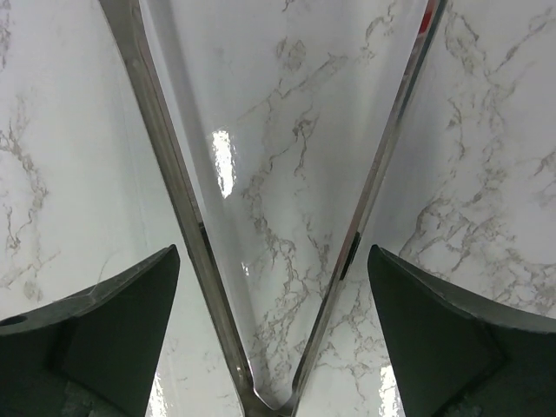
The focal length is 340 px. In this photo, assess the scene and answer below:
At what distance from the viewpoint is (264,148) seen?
0.500 feet

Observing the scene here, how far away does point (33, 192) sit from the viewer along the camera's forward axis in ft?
0.587

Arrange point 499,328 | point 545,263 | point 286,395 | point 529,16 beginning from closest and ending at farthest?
point 499,328 → point 529,16 → point 545,263 → point 286,395

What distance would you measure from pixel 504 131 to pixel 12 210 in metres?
0.243

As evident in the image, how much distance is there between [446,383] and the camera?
8.3cm

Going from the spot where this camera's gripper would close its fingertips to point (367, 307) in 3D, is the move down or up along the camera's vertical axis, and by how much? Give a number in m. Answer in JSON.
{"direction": "down", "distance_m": 0.026}

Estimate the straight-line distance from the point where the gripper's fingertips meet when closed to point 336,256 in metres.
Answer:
0.032

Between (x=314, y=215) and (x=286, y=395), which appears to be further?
(x=286, y=395)

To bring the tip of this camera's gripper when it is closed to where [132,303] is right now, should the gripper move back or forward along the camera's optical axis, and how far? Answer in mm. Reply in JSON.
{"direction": "back", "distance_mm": 46}

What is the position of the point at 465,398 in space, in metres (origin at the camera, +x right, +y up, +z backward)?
(0.042, -0.043, -0.076)

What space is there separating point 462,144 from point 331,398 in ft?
0.467

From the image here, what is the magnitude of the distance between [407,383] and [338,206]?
0.244ft

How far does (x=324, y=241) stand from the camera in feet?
0.520

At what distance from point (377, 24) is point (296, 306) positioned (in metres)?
0.130

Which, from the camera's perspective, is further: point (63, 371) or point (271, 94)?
point (271, 94)

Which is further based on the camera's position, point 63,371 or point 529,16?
point 529,16

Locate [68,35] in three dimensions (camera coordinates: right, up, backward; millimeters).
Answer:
(-96, 80, -154)

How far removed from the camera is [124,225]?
17.5 centimetres

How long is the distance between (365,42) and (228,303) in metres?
0.137

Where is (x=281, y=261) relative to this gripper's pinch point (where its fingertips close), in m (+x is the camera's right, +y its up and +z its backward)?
(0.005, -0.005, -0.016)

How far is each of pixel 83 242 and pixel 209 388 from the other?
10.8cm

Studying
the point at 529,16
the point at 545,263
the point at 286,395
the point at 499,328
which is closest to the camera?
the point at 499,328

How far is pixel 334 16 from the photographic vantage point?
0.440 feet

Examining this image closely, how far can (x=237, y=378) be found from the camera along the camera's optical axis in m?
0.187

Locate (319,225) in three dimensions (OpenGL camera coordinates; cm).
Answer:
(2.0, -0.7, -15.7)

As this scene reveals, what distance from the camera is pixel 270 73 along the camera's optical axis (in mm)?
144

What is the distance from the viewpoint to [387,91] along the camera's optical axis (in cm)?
13.8
